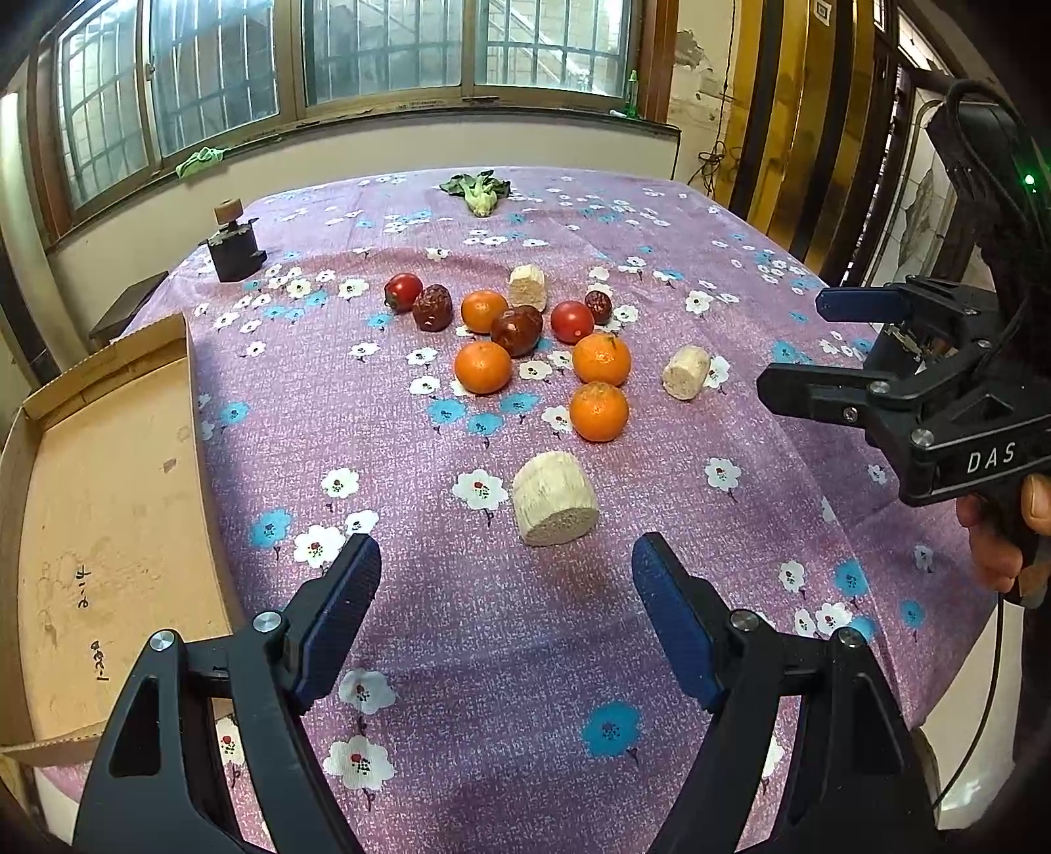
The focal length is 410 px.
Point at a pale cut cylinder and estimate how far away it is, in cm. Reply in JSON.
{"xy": [552, 496], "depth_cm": 15.9}
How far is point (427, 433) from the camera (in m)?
0.219
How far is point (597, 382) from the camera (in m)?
0.213
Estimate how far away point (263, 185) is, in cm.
104.2
